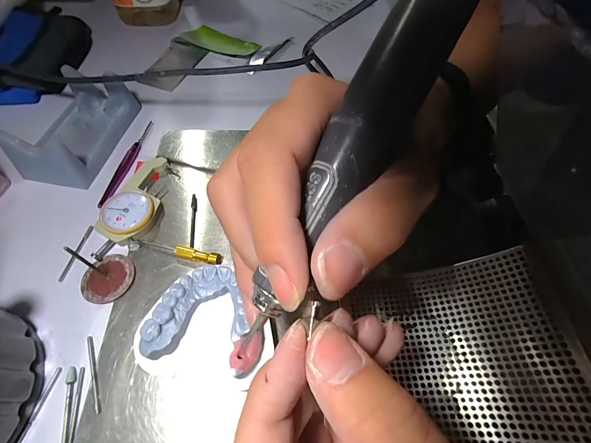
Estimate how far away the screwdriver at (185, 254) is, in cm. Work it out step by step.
Edges: (137, 242), (222, 261)
Physical size across the view ≈ 6.1 cm
Apparent size = sqrt((222 - 137)^2 + (261 - 242)^2) = 87 px
Focal length ≈ 290 px
Distance = focal length * physical size / apparent size = 290 * 6.1 / 87 = 20.3 cm
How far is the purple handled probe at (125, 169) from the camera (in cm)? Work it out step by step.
Edges: (151, 121), (99, 208)
Physical size across the view ≈ 8.8 cm
Apparent size = sqrt((151 - 99)^2 + (208 - 121)^2) = 101 px
Distance = focal length * physical size / apparent size = 290 * 8.8 / 101 = 25.3 cm
